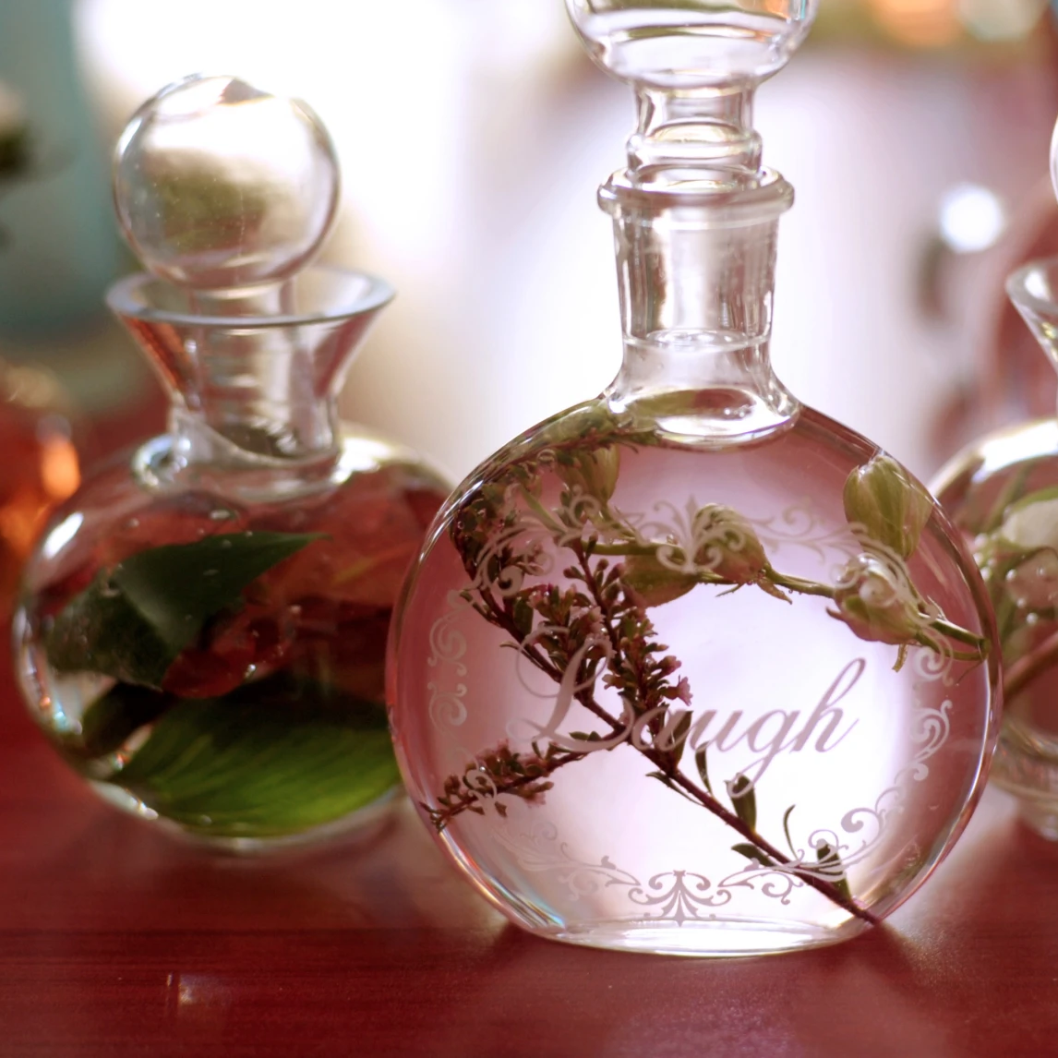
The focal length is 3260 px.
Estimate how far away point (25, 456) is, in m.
0.638
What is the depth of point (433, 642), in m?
0.491
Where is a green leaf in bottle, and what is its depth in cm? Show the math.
Position in the image: (262, 762)
Edges: (108, 778), (390, 748)
Size in pixels = sqrt((390 - 108)**2 + (778 - 748)**2) = 284 px
Physical size ~ 4.5 cm
Depth = focal length * physical size / size in pixels = 3260 * 4.5 / 284 = 51.7 cm
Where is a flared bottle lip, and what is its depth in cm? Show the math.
Position in the image: (302, 301)
Edges: (108, 306), (395, 293)
Size in pixels = sqrt((395 - 108)**2 + (306 - 293)**2) = 287 px
Physical size ~ 4.8 cm
Depth = focal length * physical size / size in pixels = 3260 * 4.8 / 287 = 54.5 cm
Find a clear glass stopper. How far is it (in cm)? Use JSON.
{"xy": [691, 6], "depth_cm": 47.5}
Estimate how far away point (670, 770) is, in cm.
48.1
